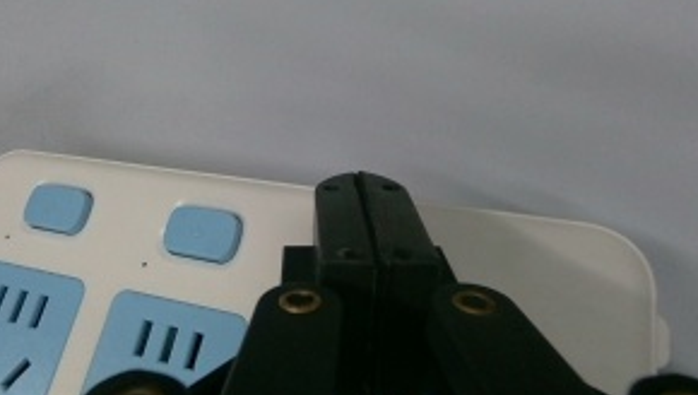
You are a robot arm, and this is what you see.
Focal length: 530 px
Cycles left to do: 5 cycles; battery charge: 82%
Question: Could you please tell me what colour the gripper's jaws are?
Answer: The gripper's jaws are black.

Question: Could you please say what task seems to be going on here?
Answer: Working with a power strip

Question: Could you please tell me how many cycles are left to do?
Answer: 5 cycles

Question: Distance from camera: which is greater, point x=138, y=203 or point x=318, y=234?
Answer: point x=138, y=203

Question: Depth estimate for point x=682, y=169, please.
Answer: 5.3 inches

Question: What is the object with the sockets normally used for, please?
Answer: It is normally used to supply electricity to several plugged-in devices.

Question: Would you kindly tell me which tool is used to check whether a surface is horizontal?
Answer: A spirit level

